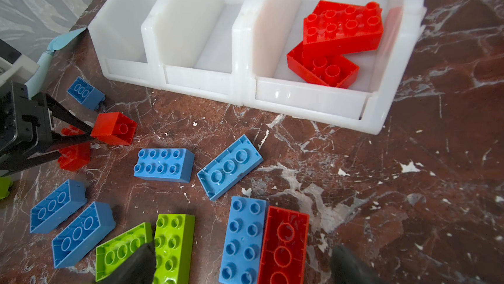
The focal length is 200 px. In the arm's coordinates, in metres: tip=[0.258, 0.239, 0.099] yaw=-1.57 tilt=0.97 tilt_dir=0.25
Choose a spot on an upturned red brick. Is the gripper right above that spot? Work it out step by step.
Upturned red brick: pixel (283, 255)
Going straight down, the gripper lands at: (269, 250)
Gap right in the picture ≈ 0.011 m
Gap up in the picture ≈ -0.004 m
Picture right, in the arm's axes = (cos(yaw), sin(yaw)) = (cos(-1.57), sin(-1.57)) = (0.001, -1.000)
Picture up, in the arm's axes = (-sin(yaw), cos(yaw)) = (1.000, 0.001)
Move = gap right × picture right + gap up × picture up = 0.011 × (0.001, -1.000) + (-0.004) × (1.000, 0.001) = (-0.004, -0.011) m
Target = tip + move = (0.258, 0.239) + (-0.004, -0.011) = (0.254, 0.228) m
Length of the move = √((-0.004)² + (-0.011)²) = 0.012 m
Lined up (within 0.02 m)? 0.012 < 0.02, so yes
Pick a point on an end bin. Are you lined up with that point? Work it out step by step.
End bin: pixel (307, 99)
Going straight down, the gripper lands at: (269, 250)
Gap right in the picture ≈ 0.045 m
Gap up in the picture ≈ 0.106 m
Picture right, in the arm's axes = (cos(yaw), sin(yaw)) = (cos(-1.57), sin(-1.57)) = (0.001, -1.000)
Picture up, in the arm's axes = (-sin(yaw), cos(yaw)) = (1.000, 0.001)
Move = gap right × picture right + gap up × picture up = 0.045 × (0.001, -1.000) + 0.106 × (1.000, 0.001) = (0.106, -0.045) m
Target = tip + move = (0.258, 0.239) + (0.106, -0.045) = (0.364, 0.194) m
Length of the move = √(0.106² + (-0.045)²) = 0.115 m
Lined up (within 0.02 m)? 0.115 ≥ 0.02, so no
